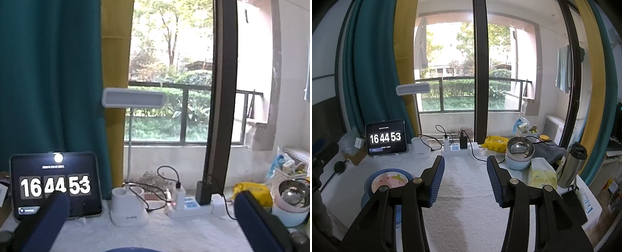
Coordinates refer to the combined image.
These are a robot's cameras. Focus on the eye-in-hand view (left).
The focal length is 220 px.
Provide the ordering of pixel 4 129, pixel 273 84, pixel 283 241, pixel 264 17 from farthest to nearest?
1. pixel 273 84
2. pixel 264 17
3. pixel 4 129
4. pixel 283 241

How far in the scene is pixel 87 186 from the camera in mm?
540

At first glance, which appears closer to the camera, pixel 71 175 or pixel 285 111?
pixel 71 175

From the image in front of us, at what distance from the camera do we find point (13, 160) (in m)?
0.47

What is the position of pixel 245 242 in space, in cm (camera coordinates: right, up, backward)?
(23.0, -29.0, -44.4)

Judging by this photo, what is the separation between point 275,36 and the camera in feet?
6.33

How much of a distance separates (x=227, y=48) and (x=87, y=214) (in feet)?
2.23

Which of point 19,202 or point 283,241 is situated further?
point 19,202

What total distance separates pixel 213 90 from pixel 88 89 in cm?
44.5

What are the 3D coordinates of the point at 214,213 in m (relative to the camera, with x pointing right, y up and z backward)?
(0.182, -0.262, -0.590)

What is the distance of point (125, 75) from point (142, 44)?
73.5cm

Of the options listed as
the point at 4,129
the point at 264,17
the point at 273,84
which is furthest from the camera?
the point at 273,84

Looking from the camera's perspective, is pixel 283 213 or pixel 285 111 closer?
pixel 283 213

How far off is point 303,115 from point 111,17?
261.0cm

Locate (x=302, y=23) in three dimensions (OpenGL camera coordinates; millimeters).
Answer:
(1695, 1190, -1814)

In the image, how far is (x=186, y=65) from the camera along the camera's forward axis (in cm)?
122.7

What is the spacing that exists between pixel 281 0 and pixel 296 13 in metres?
0.26

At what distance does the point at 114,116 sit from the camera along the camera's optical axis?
55.5 cm

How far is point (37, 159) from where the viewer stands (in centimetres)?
49.8

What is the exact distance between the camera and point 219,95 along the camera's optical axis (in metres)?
0.71

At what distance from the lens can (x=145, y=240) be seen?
462 mm

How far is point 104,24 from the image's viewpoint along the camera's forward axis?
491 mm

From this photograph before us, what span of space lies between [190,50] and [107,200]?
0.96 metres
